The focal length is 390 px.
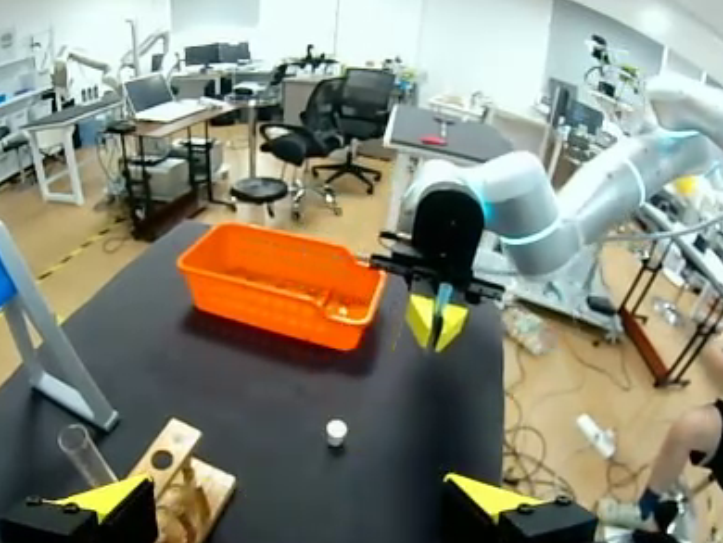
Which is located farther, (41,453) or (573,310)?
(573,310)

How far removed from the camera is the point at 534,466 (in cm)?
126.1

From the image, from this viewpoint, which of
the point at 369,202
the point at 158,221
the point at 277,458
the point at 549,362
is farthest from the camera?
the point at 369,202

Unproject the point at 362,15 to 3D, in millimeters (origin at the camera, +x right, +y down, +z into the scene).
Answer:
(159, -3274, 4254)

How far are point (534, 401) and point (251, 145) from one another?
2350 millimetres

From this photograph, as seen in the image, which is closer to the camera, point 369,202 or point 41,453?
point 41,453

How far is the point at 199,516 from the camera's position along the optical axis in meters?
0.309

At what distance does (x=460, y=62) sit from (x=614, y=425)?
171.24 inches

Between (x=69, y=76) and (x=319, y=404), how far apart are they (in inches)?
116.55

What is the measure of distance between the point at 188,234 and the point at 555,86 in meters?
5.050

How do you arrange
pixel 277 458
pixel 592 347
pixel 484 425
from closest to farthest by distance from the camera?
pixel 277 458 → pixel 484 425 → pixel 592 347

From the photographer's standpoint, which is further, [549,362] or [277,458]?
[549,362]

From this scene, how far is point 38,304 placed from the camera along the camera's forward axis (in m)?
0.289

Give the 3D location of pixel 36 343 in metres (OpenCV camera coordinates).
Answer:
(-1.486, 0.275, 1.340)

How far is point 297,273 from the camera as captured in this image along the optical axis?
0.648m

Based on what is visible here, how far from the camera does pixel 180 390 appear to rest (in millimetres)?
451

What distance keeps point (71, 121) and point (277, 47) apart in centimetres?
339.5

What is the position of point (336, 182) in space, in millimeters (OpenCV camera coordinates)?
(-187, -733, 3183)

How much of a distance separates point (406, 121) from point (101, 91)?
9.207 ft

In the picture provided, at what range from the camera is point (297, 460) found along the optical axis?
1.312 ft

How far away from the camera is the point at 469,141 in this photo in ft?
6.410

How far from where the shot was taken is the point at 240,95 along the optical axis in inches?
91.11

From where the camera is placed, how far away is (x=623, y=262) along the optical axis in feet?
10.016
